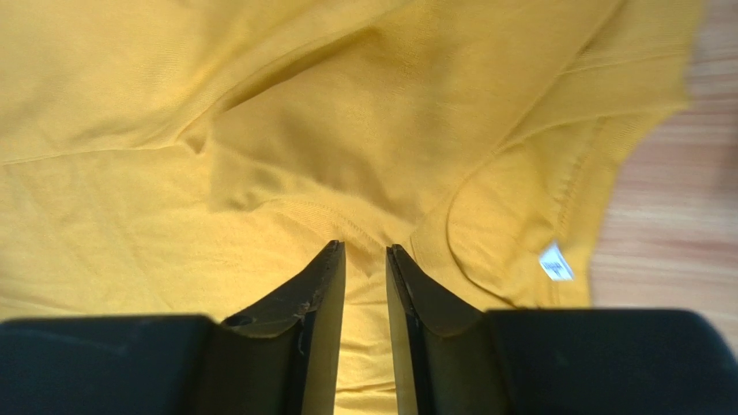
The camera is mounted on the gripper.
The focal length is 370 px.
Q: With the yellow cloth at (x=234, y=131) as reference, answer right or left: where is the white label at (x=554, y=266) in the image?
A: right
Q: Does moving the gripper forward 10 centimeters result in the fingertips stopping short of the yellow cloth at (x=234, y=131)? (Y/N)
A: N
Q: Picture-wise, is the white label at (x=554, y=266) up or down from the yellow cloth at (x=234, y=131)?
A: down
